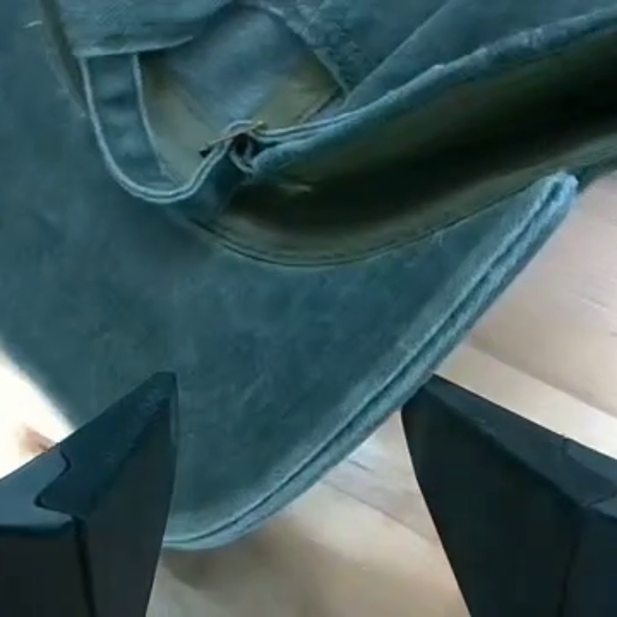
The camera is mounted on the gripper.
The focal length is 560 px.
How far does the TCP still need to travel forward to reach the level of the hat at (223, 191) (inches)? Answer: 2.1
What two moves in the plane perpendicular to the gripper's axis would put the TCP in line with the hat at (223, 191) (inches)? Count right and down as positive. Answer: -0.7, -1.3
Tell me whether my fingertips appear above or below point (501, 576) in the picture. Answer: above
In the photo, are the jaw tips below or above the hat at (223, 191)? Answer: below
